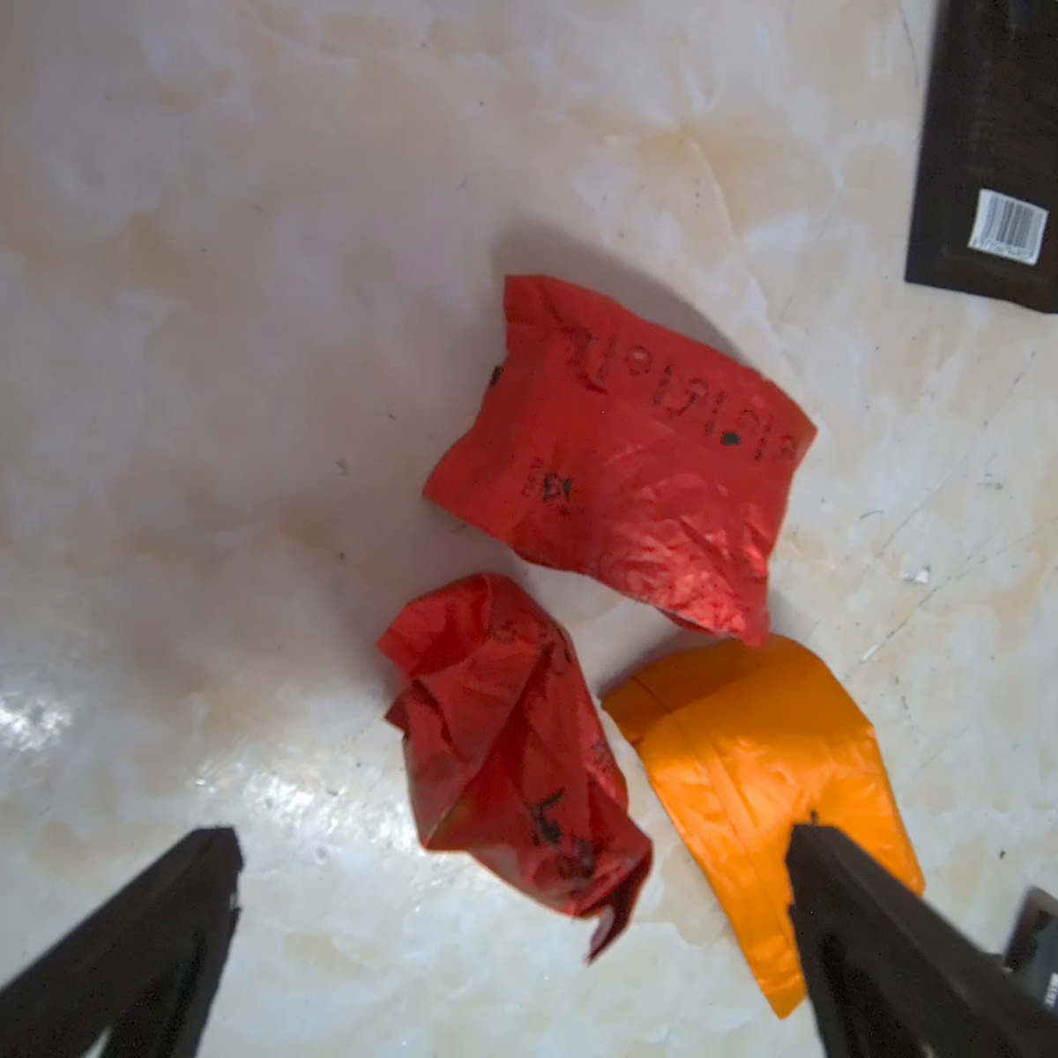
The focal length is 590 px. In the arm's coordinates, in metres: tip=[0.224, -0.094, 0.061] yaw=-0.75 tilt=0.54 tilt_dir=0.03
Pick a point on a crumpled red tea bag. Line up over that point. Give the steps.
Crumpled red tea bag: at (507, 751)
Where the gripper would land: (484, 823)
Gap right in the image ≈ 0.005 m
Gap up in the image ≈ 0.010 m
Image right, in the arm's axes = (cos(yaw), sin(yaw)) = (cos(-0.75), sin(-0.75)) = (0.732, -0.682)
Image up, in the arm's axes = (-sin(yaw), cos(yaw)) = (0.682, 0.732)
Move = gap right * image right + gap up * image up = 0.005 * (0.732, -0.682) + 0.010 * (0.682, 0.732) = (0.010, 0.004) m
Goal = tip + move = (0.224, -0.094) + (0.010, 0.004) = (0.234, -0.090) m
Distance to move = sqrt(0.010^2 + 0.004^2) = 0.011 m
Lined up before the move (within 0.02 m)? 0.011 < 0.02, so yes
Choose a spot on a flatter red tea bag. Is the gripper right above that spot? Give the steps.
Flatter red tea bag: at (624, 466)
Where the gripper would land: (484, 823)
Gap right in the image ≈ 0.036 m
Gap up in the image ≈ 0.058 m
Image right, in the arm's axes = (cos(yaw), sin(yaw)) = (cos(-0.75), sin(-0.75)) = (0.732, -0.682)
Image up, in the arm's axes = (-sin(yaw), cos(yaw)) = (0.682, 0.732)
Move = gap right * image right + gap up * image up = 0.036 * (0.732, -0.682) + 0.058 * (0.682, 0.732) = (0.066, 0.018) m
Goal = tip + move = (0.224, -0.094) + (0.066, 0.018) = (0.290, -0.076) m
Distance to move = sqrt(0.066^2 + 0.018^2) = 0.068 m
Lined up (within 0.02 m)? 0.068 >= 0.02, so no
